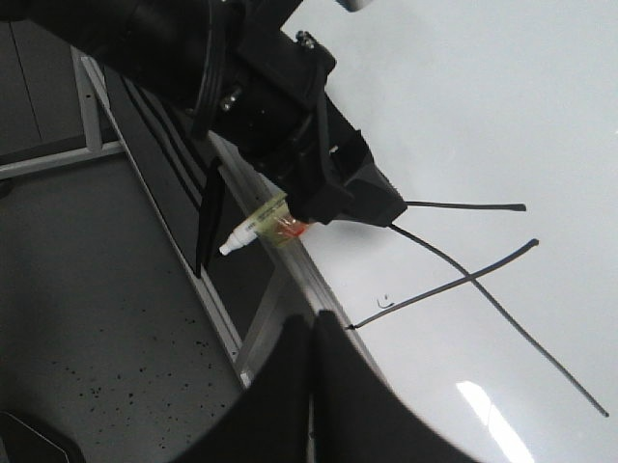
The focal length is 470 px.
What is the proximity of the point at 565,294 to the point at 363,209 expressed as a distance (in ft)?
0.424

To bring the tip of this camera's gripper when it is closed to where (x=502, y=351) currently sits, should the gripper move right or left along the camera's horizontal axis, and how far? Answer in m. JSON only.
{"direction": "right", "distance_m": 0.115}

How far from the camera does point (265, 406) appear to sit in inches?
2.91

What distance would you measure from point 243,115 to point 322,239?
0.449ft

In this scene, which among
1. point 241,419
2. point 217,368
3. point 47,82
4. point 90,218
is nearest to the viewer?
point 241,419

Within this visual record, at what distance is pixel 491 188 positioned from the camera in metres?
0.310

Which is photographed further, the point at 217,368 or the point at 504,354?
the point at 217,368

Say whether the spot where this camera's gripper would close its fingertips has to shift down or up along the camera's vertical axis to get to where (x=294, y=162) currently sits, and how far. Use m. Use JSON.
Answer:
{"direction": "up", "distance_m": 0.062}

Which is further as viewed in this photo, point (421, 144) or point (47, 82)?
point (47, 82)

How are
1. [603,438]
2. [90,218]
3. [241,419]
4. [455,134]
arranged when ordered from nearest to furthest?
[241,419], [603,438], [455,134], [90,218]

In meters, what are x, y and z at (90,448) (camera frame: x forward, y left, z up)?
(1.009, 0.472, -0.480)

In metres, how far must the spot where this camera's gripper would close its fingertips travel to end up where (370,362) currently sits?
0.212

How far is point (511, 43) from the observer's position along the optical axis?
1.055 ft

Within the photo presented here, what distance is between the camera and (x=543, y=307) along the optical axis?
11.26 inches

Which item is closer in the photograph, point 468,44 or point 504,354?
point 504,354

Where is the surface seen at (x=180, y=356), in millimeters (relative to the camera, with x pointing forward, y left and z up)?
(1166, 327, -332)

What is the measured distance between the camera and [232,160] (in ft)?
1.271

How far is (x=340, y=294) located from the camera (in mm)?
333

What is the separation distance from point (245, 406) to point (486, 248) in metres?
0.260

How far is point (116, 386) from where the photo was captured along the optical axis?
3.589 ft

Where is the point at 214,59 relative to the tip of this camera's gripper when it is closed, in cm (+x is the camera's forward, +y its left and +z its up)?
(9.7, 4.5, 10.5)

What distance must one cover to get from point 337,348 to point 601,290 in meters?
0.245

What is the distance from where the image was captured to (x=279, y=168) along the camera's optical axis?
0.820 ft

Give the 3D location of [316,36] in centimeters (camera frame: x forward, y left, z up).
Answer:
(38.3, -0.2, 15.0)

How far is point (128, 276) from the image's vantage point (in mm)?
1238

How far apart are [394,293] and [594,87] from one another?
18.0 cm

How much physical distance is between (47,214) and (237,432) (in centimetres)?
139.2
